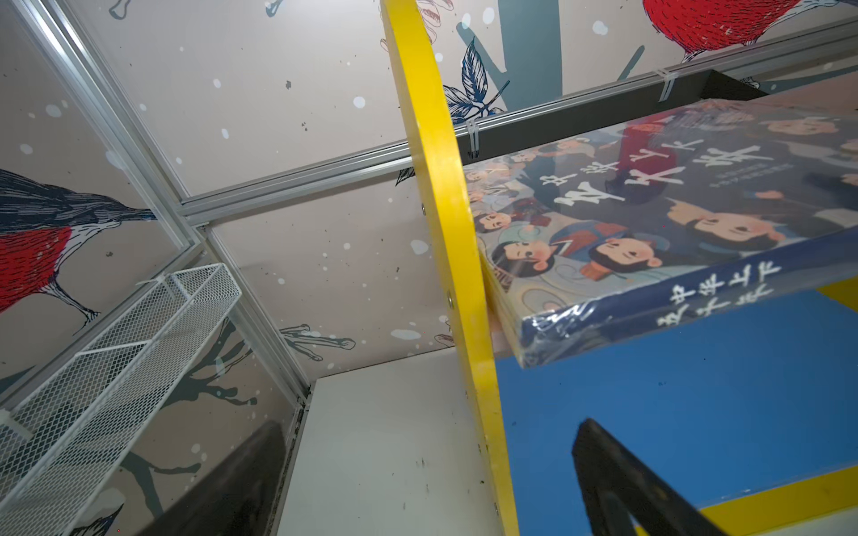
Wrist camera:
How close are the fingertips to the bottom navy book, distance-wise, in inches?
4.5
